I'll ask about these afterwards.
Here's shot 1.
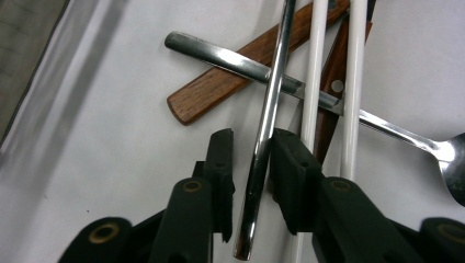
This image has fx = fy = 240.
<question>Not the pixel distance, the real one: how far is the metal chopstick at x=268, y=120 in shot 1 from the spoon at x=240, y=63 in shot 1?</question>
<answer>about 0.031 meters</answer>
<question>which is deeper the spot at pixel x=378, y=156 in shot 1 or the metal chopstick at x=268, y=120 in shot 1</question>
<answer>the spot at pixel x=378, y=156 in shot 1</answer>
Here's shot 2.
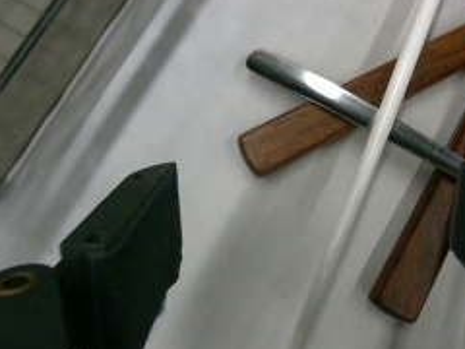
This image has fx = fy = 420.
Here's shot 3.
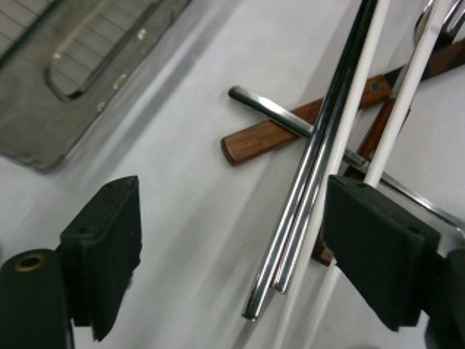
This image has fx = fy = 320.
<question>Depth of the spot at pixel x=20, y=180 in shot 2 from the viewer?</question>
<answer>about 0.155 meters</answer>
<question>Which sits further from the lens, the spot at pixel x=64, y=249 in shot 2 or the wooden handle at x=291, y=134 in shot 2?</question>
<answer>the wooden handle at x=291, y=134 in shot 2</answer>
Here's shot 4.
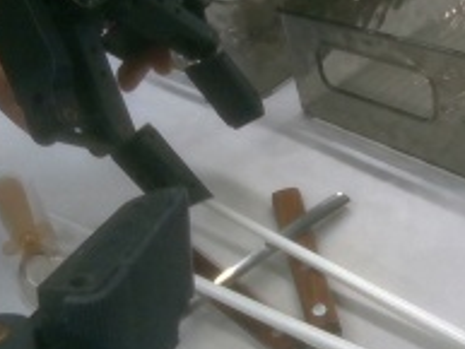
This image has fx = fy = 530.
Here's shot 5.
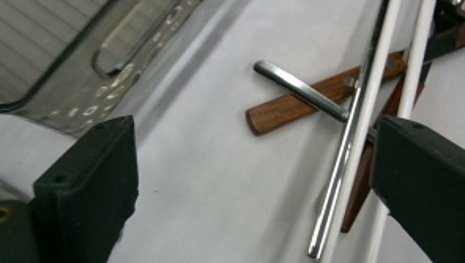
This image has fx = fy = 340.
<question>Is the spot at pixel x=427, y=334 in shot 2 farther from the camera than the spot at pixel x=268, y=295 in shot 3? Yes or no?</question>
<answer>no</answer>
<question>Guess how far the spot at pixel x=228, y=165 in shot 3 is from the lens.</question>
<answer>about 0.171 meters</answer>
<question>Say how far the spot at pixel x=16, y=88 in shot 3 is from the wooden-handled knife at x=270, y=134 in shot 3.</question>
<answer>about 0.113 meters</answer>
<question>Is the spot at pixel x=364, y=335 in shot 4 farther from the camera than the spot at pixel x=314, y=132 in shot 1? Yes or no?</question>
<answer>yes</answer>
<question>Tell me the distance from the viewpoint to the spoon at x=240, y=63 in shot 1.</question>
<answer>about 0.105 meters</answer>
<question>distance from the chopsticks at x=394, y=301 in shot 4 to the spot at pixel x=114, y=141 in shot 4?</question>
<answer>about 0.134 meters</answer>
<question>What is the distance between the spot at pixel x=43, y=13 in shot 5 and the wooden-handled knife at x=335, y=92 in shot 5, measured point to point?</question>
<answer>about 0.179 meters</answer>
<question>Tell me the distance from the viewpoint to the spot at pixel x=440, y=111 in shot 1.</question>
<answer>about 0.126 meters</answer>
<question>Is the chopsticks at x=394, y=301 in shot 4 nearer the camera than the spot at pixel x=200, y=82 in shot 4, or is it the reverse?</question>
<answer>the chopsticks at x=394, y=301 in shot 4</answer>
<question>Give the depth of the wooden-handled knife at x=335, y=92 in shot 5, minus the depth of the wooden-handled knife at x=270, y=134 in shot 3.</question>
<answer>0.025 meters</answer>
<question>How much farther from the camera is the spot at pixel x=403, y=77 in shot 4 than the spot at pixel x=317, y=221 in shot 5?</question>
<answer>0.089 meters</answer>
